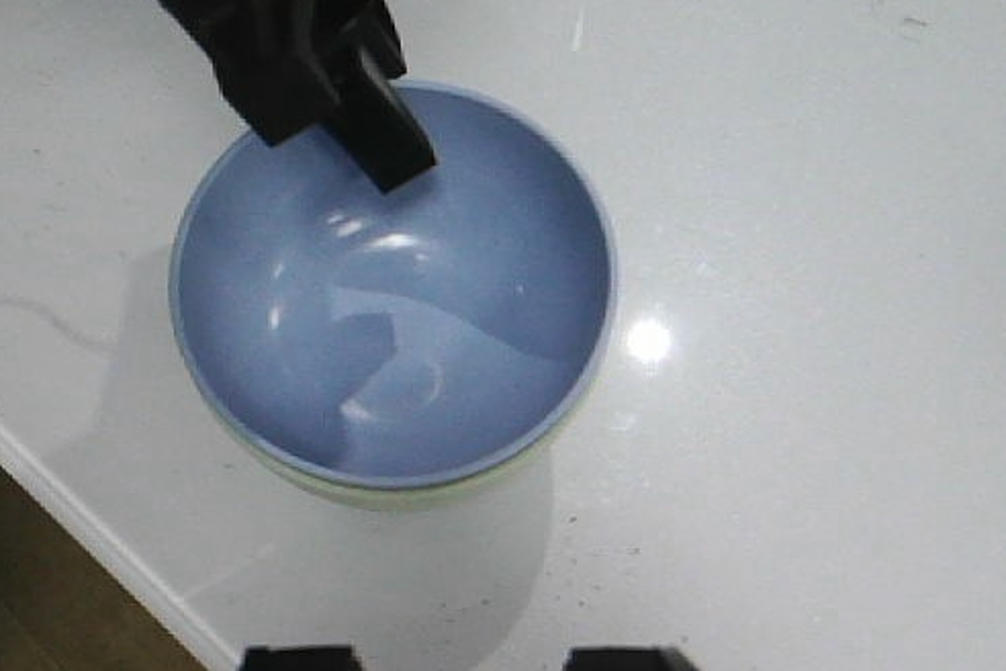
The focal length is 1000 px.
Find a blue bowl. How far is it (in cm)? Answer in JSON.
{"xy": [393, 342], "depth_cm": 35.8}
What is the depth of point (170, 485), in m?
0.35
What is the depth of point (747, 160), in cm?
41.7
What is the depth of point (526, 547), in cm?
34.5
